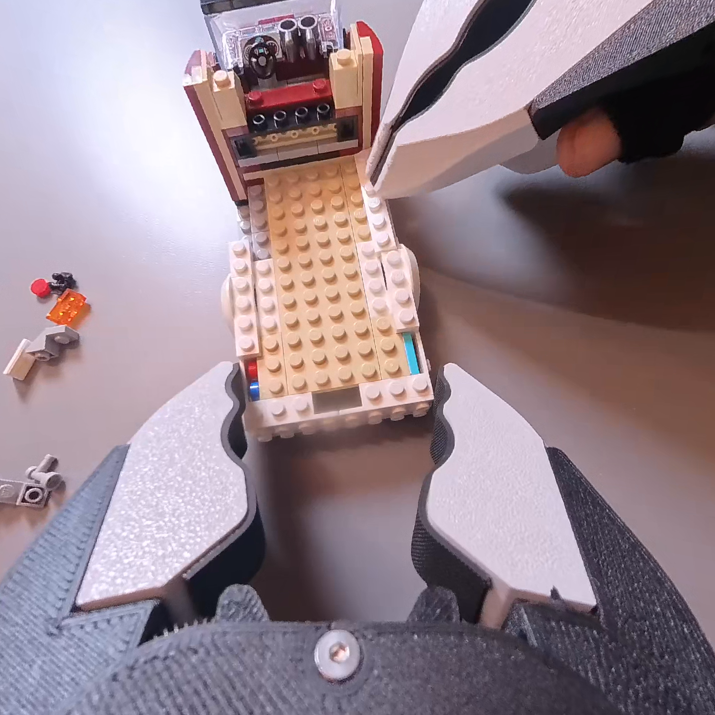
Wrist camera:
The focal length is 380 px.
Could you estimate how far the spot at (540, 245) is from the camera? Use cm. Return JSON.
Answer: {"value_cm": 17.3}
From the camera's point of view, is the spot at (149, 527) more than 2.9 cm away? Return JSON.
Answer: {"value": true}
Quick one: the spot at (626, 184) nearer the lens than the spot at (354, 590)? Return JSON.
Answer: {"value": false}
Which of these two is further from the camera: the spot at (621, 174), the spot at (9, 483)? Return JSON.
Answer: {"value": "spot at (621, 174)"}
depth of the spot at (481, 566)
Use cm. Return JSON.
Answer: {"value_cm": 6.3}
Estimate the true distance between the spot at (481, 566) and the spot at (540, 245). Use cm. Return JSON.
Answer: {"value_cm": 14.9}
